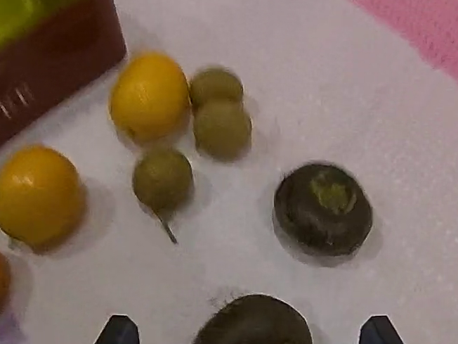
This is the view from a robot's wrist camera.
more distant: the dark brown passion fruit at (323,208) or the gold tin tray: the gold tin tray
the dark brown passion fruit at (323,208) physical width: 38 mm
